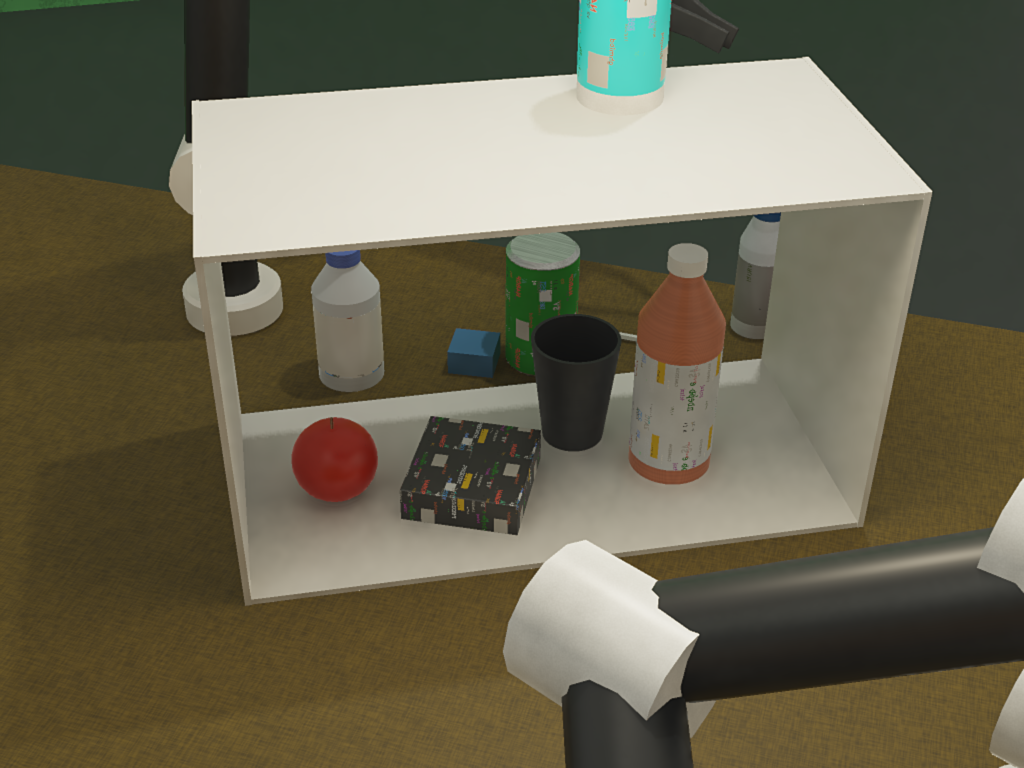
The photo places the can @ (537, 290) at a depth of 1219 millimeters.
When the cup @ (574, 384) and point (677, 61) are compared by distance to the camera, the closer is the cup @ (574, 384).
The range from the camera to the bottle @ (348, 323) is 1215 millimeters.
